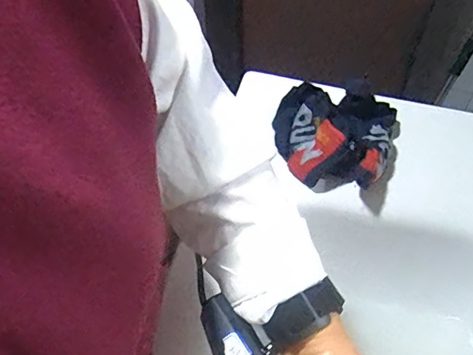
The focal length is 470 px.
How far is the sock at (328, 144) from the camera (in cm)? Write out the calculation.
Opposite edges: (272, 126), (399, 126)
True size ≈ 14.1 cm
Size in pixels = 399 − 272 = 127 px
Depth = focal length × true size ÷ size in pixels = 470 × 14.1 ÷ 127 = 52.2 cm
